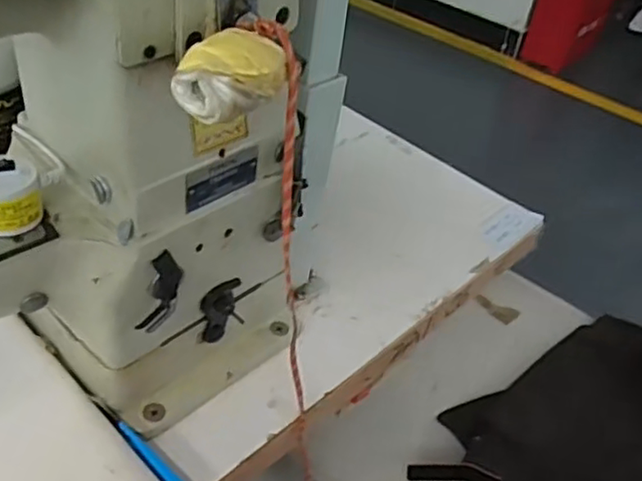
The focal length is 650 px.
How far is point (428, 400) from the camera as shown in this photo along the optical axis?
759 mm

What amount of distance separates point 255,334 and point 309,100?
7.42 inches

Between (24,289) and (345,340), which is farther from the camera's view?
(345,340)

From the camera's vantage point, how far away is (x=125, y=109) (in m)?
0.315

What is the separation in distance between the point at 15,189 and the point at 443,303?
387 mm

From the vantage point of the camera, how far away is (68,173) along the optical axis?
0.382 metres

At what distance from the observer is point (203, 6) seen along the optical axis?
30.6cm

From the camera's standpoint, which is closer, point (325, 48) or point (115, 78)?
point (115, 78)

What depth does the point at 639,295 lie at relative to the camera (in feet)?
8.254

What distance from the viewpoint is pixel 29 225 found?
0.351 metres

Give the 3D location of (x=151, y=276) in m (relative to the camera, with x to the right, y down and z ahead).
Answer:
(-0.099, 0.021, 0.374)

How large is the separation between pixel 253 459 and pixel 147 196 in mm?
205

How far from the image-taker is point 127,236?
35.6 centimetres

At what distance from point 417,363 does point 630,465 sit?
25.8cm

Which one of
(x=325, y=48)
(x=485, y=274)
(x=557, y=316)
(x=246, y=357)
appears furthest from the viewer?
(x=557, y=316)

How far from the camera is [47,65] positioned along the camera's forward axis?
348 millimetres

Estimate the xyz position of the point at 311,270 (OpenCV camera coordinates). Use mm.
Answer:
(-8, 26, 572)

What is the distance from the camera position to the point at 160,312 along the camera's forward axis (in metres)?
0.389

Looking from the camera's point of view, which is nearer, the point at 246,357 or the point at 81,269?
the point at 81,269

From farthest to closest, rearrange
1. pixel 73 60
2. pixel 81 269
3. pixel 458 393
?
pixel 458 393 → pixel 81 269 → pixel 73 60

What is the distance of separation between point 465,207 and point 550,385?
0.217 m

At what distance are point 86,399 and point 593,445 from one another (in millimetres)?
475

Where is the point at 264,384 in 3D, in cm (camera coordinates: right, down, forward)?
(-4.3, 10.8, 48.5)
